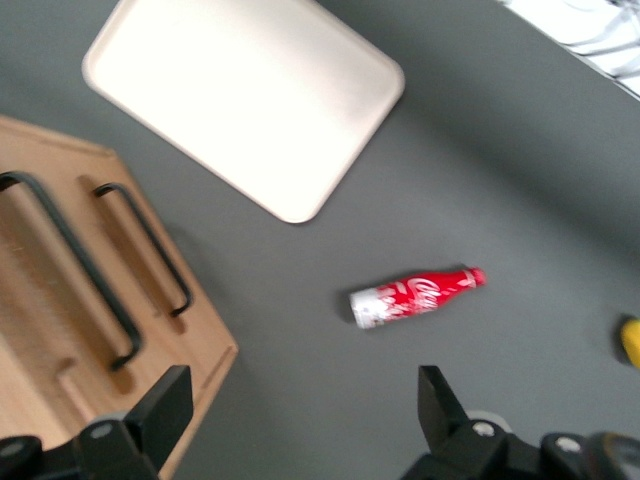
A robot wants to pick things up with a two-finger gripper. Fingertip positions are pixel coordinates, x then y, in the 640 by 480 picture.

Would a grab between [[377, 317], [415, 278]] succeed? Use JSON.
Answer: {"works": false, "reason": "too_narrow"}

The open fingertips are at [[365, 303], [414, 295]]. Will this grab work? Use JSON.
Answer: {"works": false, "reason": "too_narrow"}

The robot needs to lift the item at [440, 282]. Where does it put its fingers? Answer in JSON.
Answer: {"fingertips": [[411, 268], [422, 314]]}

